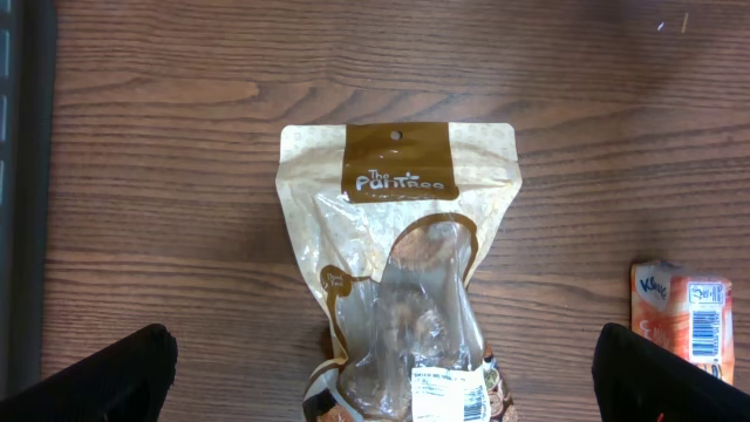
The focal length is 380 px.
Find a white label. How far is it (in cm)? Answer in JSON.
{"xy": [449, 392], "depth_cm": 22.9}
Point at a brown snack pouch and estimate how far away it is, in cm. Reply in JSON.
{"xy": [400, 189], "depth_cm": 22.7}
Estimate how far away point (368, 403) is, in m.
0.230
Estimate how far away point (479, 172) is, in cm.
23.8
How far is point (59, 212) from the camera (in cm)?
25.9
